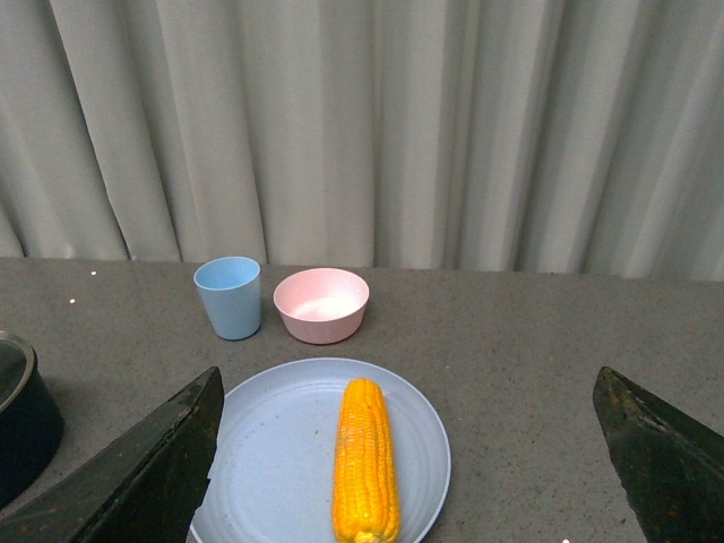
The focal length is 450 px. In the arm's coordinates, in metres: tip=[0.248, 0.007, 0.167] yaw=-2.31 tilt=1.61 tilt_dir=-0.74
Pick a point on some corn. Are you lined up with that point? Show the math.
Corn: at (365, 502)
Spot straight below the gripper: below the picture
Offset right in the picture ≈ -0.012 m
Offset up in the picture ≈ 0.129 m
Picture right, in the arm's axes = (cos(yaw), sin(yaw)) = (cos(-2.31), sin(-2.31)) = (-0.674, -0.739)
Picture up, in the arm's axes = (-sin(yaw), cos(yaw)) = (0.739, -0.674)
Move = offset right · picture right + offset up · picture up = -0.012 · (-0.674, -0.739) + 0.129 · (0.739, -0.674) = (0.103, -0.078) m
New position = tip + move = (0.248, 0.007) + (0.103, -0.078) = (0.351, -0.071) m
Length of the move = √(0.103² + (-0.078)²) = 0.129 m
Lined up (within 0.02 m)? 0.129 ≥ 0.02, so no
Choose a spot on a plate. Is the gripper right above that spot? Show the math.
Plate: at (269, 474)
Spot straight below the gripper: below the picture
Offset right in the picture ≈ -0.096 m
Offset up in the picture ≈ 0.184 m
Picture right, in the arm's axes = (cos(yaw), sin(yaw)) = (cos(-2.31), sin(-2.31)) = (-0.674, -0.739)
Picture up, in the arm's axes = (-sin(yaw), cos(yaw)) = (0.739, -0.674)
Move = offset right · picture right + offset up · picture up = -0.096 · (-0.674, -0.739) + 0.184 · (0.739, -0.674) = (0.201, -0.053) m
New position = tip + move = (0.248, 0.007) + (0.201, -0.053) = (0.449, -0.046) m
Length of the move = √(0.201² + (-0.053)²) = 0.208 m
Lined up (within 0.02 m)? 0.208 ≥ 0.02, so no
